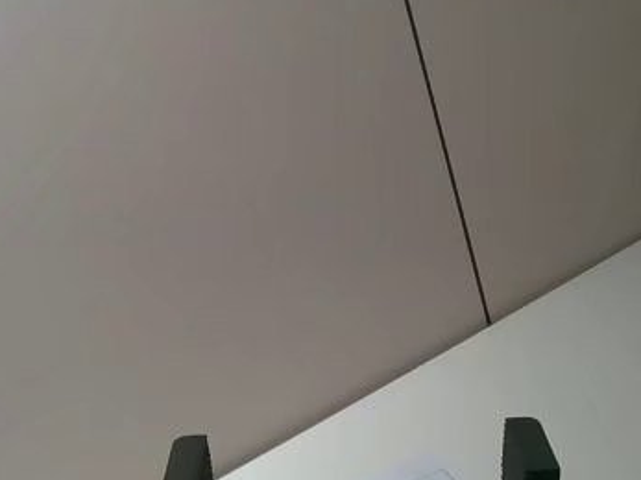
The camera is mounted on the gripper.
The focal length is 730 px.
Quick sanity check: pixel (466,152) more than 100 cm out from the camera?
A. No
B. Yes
A
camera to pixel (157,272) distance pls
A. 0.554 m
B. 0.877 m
A
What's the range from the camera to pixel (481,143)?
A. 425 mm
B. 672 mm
B
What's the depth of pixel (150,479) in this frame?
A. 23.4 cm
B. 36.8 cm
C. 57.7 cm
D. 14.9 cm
C
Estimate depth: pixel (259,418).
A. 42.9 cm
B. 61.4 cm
B
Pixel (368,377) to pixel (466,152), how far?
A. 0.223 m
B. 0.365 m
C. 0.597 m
A
